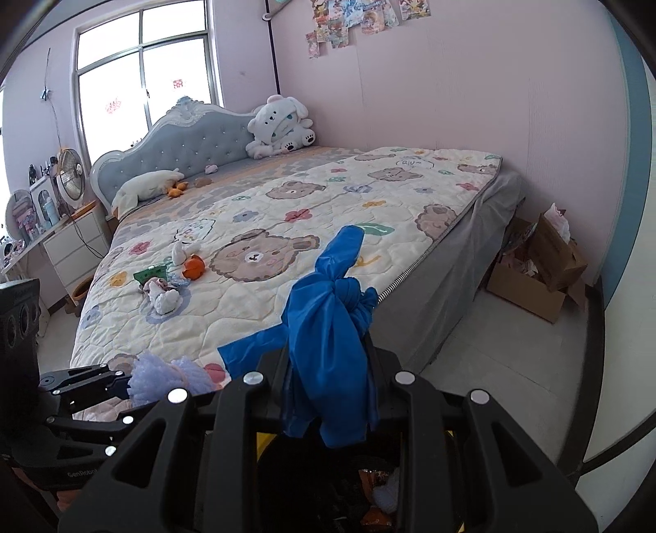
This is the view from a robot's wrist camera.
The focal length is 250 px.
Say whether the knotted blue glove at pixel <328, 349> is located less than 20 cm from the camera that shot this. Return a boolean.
True
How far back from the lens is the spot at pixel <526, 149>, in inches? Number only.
36.9
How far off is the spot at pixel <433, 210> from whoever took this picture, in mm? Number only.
607
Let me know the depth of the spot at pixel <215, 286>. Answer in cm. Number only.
43.1
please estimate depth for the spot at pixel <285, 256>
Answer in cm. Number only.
48.9
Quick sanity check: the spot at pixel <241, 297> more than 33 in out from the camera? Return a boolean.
False
